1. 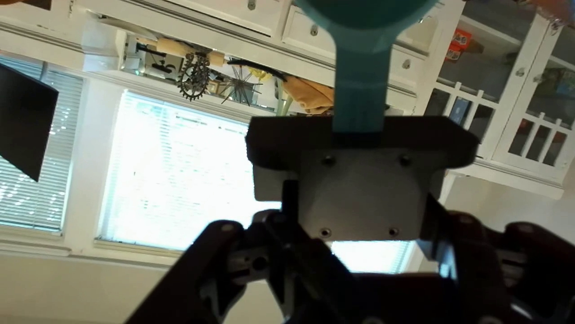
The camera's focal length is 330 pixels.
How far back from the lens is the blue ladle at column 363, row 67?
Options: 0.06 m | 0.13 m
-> 0.13 m
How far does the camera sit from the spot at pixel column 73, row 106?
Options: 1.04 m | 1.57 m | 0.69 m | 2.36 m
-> 1.57 m
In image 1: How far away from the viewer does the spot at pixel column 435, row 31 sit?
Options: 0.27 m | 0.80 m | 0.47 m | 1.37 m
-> 1.37 m
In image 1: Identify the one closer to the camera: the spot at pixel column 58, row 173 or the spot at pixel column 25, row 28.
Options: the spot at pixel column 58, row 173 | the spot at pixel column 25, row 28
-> the spot at pixel column 25, row 28
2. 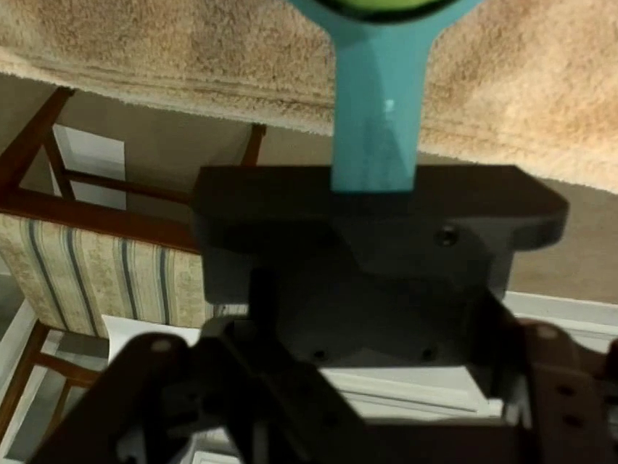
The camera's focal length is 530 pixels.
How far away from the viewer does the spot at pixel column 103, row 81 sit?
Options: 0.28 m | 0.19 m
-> 0.28 m
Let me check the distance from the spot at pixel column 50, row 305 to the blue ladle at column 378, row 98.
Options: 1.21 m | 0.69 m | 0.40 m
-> 1.21 m
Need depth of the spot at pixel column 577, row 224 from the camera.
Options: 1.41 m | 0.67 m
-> 1.41 m
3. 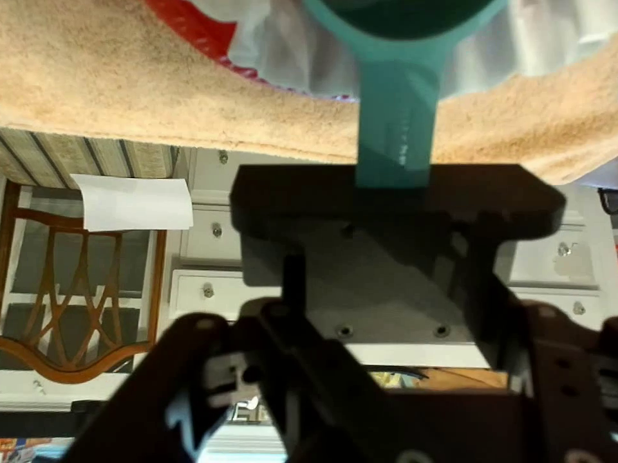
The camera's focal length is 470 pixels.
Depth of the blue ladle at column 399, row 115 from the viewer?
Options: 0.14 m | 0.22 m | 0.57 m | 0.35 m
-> 0.14 m
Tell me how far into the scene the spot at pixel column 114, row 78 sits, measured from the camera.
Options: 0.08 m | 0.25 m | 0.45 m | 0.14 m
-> 0.25 m
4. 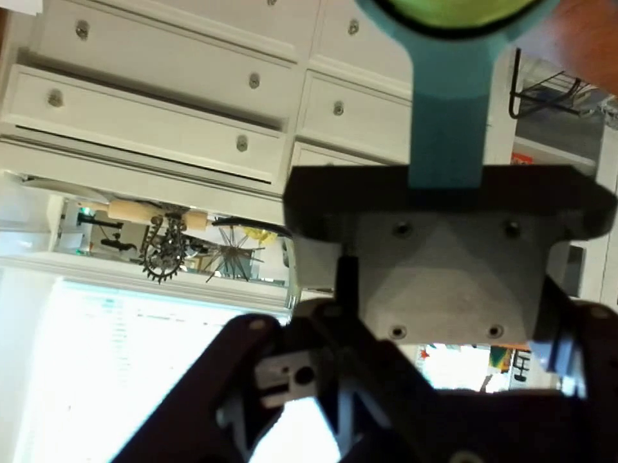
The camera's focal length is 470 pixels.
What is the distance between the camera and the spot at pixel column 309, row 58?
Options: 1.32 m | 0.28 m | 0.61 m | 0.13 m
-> 1.32 m
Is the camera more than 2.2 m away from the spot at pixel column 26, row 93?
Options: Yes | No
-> No
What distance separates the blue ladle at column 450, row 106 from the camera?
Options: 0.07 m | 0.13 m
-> 0.13 m
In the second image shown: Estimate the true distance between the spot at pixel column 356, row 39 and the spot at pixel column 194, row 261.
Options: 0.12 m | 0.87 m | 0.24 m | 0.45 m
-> 0.87 m
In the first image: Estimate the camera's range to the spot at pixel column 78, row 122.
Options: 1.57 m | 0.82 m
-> 1.57 m
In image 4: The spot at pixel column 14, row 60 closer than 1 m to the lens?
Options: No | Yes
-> No
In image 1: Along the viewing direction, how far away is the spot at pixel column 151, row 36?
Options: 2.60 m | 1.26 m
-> 1.26 m
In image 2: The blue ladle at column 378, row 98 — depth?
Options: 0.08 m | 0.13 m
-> 0.13 m
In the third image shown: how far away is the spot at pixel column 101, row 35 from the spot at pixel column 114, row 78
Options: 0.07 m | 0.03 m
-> 0.03 m
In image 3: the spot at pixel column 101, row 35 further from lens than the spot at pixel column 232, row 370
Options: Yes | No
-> Yes
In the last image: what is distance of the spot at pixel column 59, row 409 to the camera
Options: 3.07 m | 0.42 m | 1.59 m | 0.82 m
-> 1.59 m
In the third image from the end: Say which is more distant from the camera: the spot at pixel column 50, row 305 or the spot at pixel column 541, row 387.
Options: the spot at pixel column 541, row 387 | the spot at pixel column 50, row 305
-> the spot at pixel column 50, row 305
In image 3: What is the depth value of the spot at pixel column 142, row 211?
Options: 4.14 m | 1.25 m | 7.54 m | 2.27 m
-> 1.25 m
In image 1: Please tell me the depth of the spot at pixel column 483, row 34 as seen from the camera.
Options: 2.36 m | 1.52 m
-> 1.52 m
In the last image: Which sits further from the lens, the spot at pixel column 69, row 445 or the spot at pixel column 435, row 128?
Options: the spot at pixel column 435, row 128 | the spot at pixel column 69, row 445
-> the spot at pixel column 69, row 445
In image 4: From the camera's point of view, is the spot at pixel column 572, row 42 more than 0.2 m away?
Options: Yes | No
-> Yes
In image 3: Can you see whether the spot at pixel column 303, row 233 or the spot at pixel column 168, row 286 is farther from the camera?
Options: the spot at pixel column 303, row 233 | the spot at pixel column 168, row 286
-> the spot at pixel column 168, row 286
